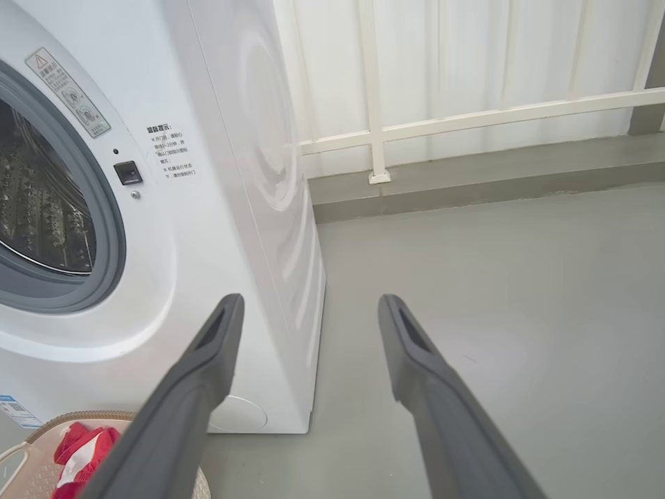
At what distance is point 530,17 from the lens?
110.2 centimetres

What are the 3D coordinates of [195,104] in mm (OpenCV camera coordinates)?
(-116, -123, 286)

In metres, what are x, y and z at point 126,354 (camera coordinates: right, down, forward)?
(-0.293, 0.148, 0.446)

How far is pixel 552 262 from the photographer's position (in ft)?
2.904

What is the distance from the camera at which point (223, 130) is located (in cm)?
33.7

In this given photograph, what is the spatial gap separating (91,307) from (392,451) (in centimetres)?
50.2

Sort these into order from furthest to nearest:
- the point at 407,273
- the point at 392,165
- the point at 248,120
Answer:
the point at 392,165
the point at 407,273
the point at 248,120

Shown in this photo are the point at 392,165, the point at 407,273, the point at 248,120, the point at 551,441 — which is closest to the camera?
the point at 248,120

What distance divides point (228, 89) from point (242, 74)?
0.194ft

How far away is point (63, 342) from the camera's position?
0.470 meters

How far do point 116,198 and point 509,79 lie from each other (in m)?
1.236

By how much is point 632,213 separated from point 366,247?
0.746 metres

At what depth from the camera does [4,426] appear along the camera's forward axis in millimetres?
652

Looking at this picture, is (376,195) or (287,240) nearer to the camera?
(287,240)

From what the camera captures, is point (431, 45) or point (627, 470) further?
point (431, 45)

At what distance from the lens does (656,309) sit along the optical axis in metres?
0.704

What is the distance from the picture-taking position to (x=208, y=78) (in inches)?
12.39

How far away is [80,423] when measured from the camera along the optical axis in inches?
18.86

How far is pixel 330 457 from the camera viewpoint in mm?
527

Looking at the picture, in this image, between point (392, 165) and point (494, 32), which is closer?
point (494, 32)

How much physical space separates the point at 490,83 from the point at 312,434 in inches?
47.10

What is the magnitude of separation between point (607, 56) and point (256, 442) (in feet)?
4.861

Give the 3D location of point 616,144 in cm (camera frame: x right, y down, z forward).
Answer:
(96.1, -35.5, 124.5)
